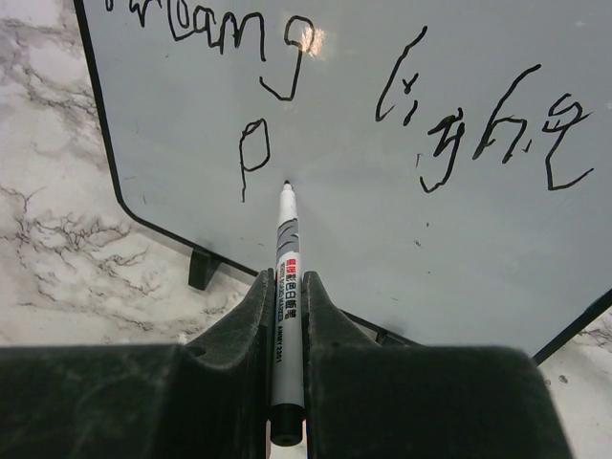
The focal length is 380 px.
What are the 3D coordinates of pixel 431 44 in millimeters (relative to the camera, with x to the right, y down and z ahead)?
(46, -70, 138)

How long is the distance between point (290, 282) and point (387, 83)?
9.0 centimetres

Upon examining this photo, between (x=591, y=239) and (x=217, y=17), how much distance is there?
189mm

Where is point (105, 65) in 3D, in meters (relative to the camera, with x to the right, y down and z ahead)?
(-0.113, -0.093, 0.205)

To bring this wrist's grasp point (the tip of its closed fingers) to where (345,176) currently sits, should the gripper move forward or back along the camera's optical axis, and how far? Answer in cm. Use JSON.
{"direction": "forward", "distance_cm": 3.8}

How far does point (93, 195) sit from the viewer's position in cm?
31.4

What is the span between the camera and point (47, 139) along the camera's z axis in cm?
34.1

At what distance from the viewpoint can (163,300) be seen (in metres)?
0.272

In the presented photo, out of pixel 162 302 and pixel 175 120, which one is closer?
pixel 175 120

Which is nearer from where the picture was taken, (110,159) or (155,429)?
(155,429)

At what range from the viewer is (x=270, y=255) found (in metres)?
0.246

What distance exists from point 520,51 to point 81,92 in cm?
39.6

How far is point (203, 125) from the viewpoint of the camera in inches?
8.04

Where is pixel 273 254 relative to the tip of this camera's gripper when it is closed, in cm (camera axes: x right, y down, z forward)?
(-1.8, -0.5, 9.6)

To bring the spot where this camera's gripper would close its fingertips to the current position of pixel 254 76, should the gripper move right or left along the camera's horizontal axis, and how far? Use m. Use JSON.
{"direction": "left", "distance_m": 0.019}

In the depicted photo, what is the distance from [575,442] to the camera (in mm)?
238

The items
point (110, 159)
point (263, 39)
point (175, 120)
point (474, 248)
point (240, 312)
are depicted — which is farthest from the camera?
point (110, 159)

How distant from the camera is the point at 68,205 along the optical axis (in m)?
0.308

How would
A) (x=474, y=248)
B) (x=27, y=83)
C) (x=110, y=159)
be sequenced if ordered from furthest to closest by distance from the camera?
(x=27, y=83), (x=110, y=159), (x=474, y=248)

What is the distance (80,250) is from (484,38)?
0.299 meters

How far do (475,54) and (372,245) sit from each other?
0.344 feet

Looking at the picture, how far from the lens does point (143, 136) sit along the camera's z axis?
0.227m

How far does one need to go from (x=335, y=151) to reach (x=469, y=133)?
0.061m

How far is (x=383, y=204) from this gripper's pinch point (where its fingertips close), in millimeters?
68

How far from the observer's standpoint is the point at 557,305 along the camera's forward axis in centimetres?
18.4

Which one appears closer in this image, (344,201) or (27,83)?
(344,201)

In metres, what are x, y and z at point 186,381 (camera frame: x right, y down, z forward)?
(-0.014, 0.017, 0.043)
